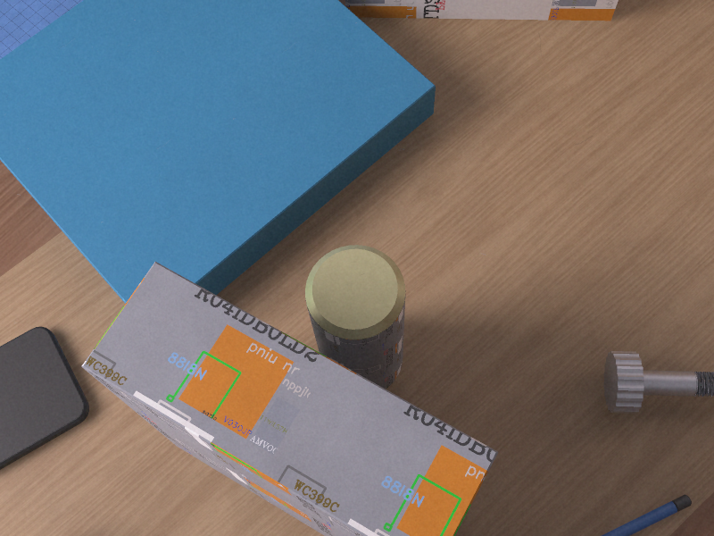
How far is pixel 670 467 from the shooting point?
0.564 m

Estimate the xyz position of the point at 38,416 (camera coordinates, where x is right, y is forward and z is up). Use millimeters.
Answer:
(-205, 582, -96)

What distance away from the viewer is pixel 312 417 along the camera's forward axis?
0.388 m

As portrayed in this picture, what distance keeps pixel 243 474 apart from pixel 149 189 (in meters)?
0.232

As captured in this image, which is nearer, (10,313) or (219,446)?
(219,446)

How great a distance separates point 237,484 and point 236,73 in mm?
282

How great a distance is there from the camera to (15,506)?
1.869 feet

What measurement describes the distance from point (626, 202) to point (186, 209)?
30.3 cm

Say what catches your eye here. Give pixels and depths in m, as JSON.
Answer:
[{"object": "box", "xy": [285, 416], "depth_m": 0.389}, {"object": "can", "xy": [359, 311], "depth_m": 0.468}]

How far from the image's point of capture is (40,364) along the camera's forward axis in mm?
595

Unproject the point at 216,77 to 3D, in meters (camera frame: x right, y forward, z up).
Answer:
(-0.099, 0.637, 0.134)

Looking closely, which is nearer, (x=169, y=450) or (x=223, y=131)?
(x=169, y=450)

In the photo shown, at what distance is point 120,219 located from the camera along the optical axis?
598 mm

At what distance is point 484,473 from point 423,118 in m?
0.340

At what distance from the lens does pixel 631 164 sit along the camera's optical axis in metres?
0.643

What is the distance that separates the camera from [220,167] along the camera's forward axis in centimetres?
61.0

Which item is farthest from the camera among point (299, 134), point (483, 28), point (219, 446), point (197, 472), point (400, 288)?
point (483, 28)

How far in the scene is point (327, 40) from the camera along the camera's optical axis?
25.38 inches
